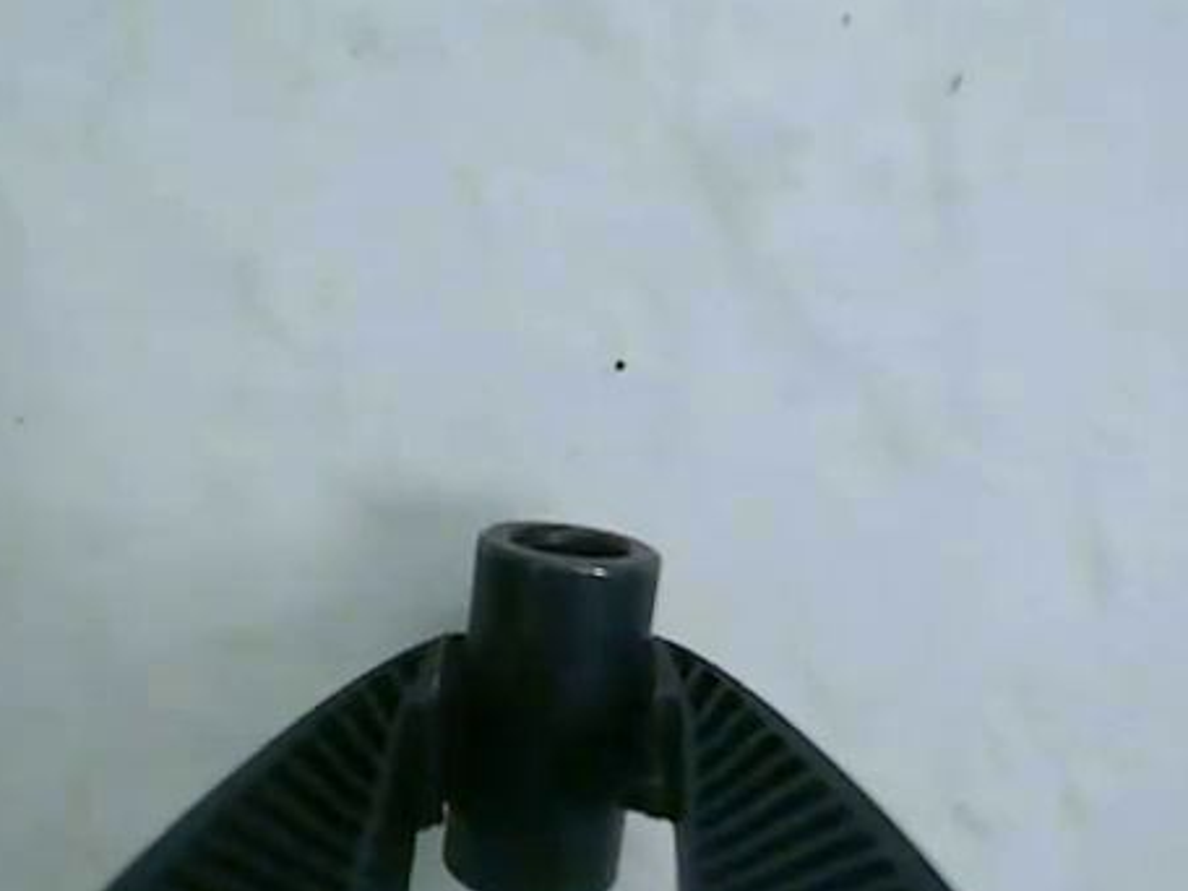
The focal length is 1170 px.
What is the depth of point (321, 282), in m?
0.133
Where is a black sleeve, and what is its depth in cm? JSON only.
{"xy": [551, 707], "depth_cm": 11.5}
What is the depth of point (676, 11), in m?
0.135
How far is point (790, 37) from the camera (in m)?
0.136
